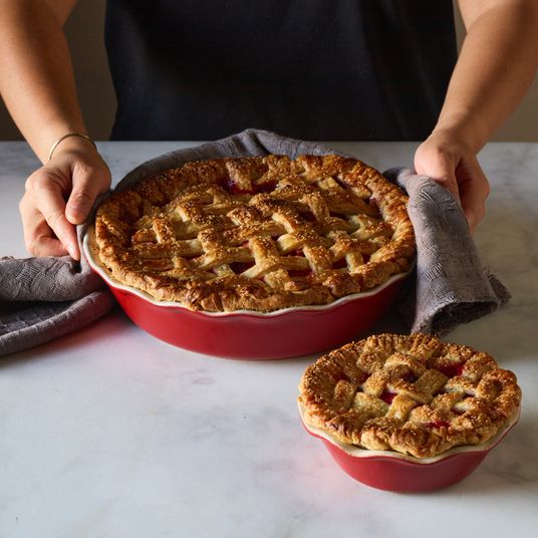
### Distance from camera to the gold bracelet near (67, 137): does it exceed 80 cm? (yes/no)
Yes

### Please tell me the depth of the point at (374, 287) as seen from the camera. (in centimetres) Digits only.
160.2

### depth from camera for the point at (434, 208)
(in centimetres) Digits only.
167.3

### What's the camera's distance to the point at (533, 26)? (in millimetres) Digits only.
1968

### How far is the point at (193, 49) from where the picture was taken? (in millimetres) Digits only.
2144

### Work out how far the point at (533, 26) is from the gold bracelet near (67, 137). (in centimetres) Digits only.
64.6

